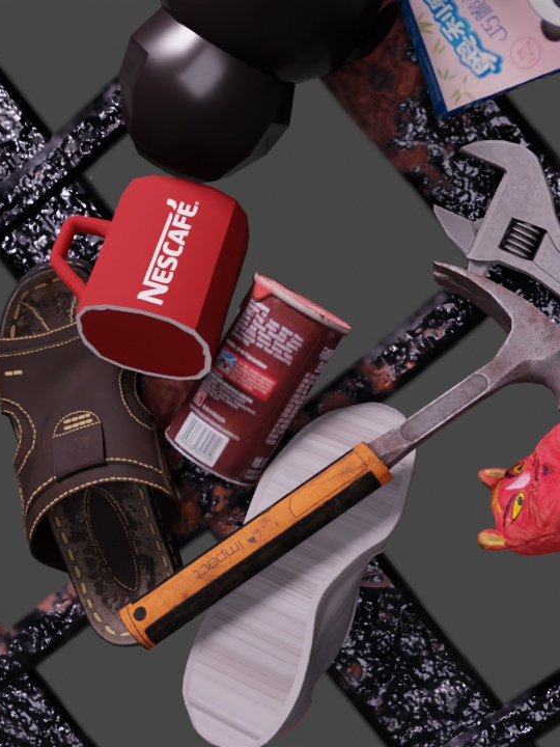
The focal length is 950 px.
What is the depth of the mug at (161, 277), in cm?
58.9
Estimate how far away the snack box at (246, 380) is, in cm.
61.3
